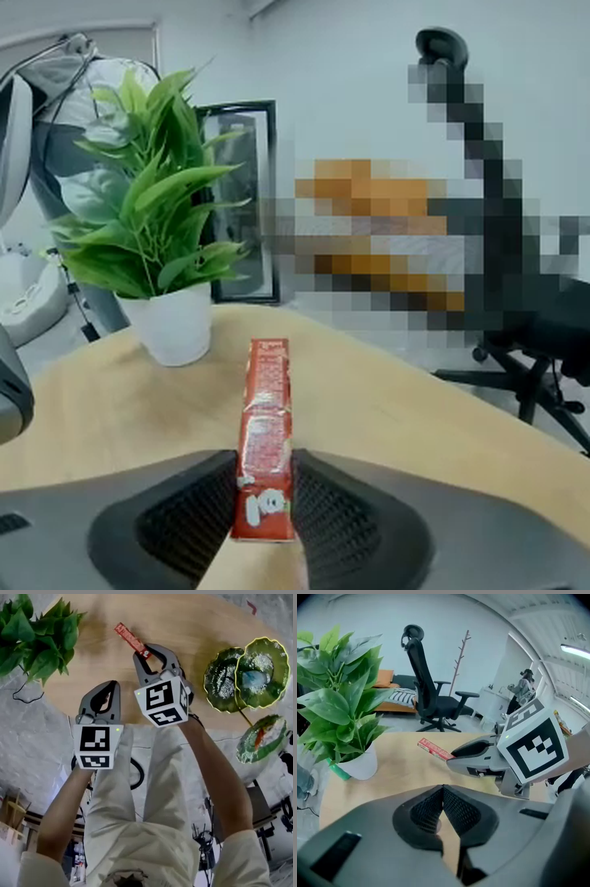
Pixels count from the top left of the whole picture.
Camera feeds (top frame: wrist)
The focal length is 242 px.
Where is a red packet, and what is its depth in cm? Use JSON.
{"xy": [263, 441], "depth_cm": 11.3}
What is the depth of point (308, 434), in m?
0.197
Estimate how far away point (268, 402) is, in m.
0.126
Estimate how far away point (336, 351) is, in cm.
28.8
